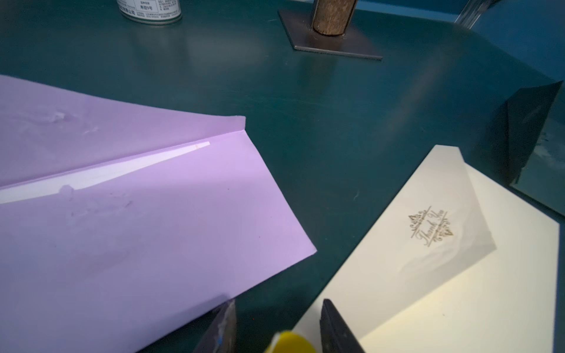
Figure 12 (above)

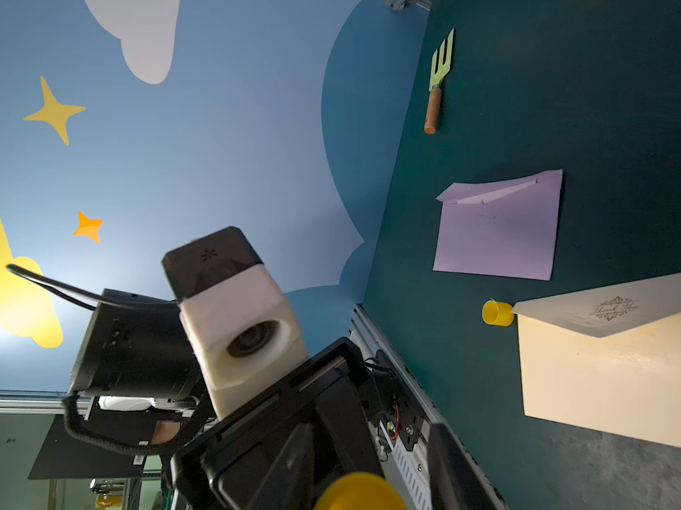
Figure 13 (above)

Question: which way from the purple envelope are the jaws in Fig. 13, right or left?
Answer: Left

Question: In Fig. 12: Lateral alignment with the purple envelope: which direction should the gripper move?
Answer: Left

